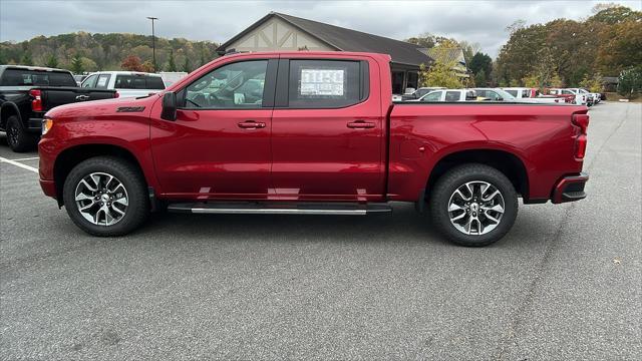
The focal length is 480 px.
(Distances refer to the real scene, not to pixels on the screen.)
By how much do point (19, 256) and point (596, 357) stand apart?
471cm

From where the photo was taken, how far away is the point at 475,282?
392 centimetres

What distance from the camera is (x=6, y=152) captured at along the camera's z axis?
34.1 feet

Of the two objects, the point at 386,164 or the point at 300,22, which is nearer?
the point at 386,164

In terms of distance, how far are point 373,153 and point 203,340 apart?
2415 millimetres

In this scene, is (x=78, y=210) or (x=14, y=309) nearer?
(x=14, y=309)

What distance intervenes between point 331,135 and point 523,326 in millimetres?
2338

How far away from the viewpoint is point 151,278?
3.92m

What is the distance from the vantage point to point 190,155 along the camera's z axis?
470cm

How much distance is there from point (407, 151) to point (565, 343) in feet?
7.18

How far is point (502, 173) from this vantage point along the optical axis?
4723mm

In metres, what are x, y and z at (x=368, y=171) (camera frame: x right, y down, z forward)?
(0.47, -0.08, 4.66)

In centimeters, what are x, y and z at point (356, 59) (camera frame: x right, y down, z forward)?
(36, -123, 482)

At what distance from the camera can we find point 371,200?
4.82 m

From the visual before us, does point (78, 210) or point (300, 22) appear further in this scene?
point (300, 22)

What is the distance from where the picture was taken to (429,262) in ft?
14.3

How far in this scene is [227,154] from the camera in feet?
15.3

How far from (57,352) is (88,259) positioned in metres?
1.63

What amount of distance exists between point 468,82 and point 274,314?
5207 cm

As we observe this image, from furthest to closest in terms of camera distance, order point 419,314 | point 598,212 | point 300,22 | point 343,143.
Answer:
point 300,22, point 598,212, point 343,143, point 419,314

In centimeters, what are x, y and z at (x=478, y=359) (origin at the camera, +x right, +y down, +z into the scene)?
(94, 107, 283)

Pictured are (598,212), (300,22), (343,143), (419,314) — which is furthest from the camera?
(300,22)

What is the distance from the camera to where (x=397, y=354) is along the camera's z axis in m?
2.86
